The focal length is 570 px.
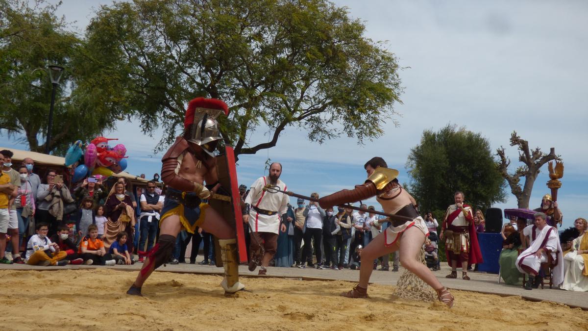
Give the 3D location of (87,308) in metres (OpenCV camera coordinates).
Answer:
(-1.86, 1.29, 5.10)

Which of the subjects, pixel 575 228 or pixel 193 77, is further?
pixel 193 77

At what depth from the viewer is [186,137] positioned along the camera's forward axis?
632cm

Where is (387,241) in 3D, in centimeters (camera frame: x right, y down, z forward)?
(108, 87, 650)

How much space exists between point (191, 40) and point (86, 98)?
7.59m

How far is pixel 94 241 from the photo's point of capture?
1045cm

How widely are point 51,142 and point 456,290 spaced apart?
1027 inches

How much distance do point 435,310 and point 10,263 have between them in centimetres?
709

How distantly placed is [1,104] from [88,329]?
785 inches

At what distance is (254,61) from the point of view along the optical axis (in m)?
23.1

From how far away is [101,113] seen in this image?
25.1 metres

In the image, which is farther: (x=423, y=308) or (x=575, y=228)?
(x=575, y=228)

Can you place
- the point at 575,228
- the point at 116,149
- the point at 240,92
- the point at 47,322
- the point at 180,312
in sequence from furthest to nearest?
the point at 240,92
the point at 116,149
the point at 575,228
the point at 180,312
the point at 47,322

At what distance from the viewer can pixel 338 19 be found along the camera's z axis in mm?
25281

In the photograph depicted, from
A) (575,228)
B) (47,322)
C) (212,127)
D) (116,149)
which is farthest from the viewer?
(116,149)

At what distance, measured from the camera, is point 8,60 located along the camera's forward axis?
19781 millimetres

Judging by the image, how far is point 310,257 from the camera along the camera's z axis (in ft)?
45.2

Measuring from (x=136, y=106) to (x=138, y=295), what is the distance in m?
18.7

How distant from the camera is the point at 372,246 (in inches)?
263

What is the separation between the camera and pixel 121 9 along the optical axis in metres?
23.1

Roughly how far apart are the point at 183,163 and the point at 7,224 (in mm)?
4901

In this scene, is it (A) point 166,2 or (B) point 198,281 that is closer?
(B) point 198,281

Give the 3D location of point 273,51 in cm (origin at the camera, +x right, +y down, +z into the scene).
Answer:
(-86, -471, 2331)
